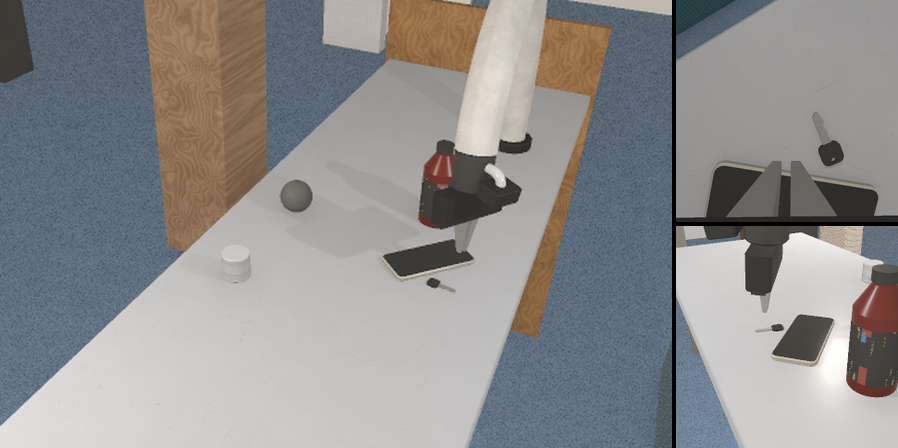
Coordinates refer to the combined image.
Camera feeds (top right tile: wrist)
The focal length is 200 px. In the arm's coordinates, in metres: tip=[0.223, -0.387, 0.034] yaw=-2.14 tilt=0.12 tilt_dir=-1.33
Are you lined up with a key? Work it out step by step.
Key: pixel (828, 145)
Where the gripper would land: (782, 142)
Gap right in the image ≈ 0.037 m
Gap up in the image ≈ -0.004 m
Image right, in the arm's axes = (cos(yaw), sin(yaw)) = (cos(-2.14), sin(-2.14)) = (-0.539, -0.842)
Image up, in the arm's axes = (-sin(yaw), cos(yaw)) = (0.842, -0.539)
Move = gap right × image right + gap up × image up = 0.037 × (-0.539, -0.842) + (-0.004) × (0.842, -0.539) = (-0.023, -0.029) m
Goal = tip + move = (0.223, -0.387) + (-0.023, -0.029) = (0.200, -0.416) m
Length of the move = √((-0.023)² + (-0.029)²) = 0.037 m
Lined up (within 0.02 m)? 0.037 ≥ 0.02, so no
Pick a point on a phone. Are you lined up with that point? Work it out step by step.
Phone: pixel (744, 175)
Where the gripper would land: (782, 142)
Gap right in the image ≈ -0.031 m
Gap up in the image ≈ -0.024 m
Image right, in the arm's axes = (cos(yaw), sin(yaw)) = (cos(-2.14), sin(-2.14)) = (-0.539, -0.842)
Image up, in the arm's axes = (-sin(yaw), cos(yaw)) = (0.842, -0.539)
Move = gap right × image right + gap up × image up = -0.031 × (-0.539, -0.842) + (-0.024) × (0.842, -0.539) = (-0.003, 0.039) m
Goal = tip + move = (0.223, -0.387) + (-0.003, 0.039) = (0.220, -0.348) m
Length of the move = √((-0.003)² + 0.039²) = 0.039 m
Lined up (within 0.02 m)? 0.039 ≥ 0.02, so no
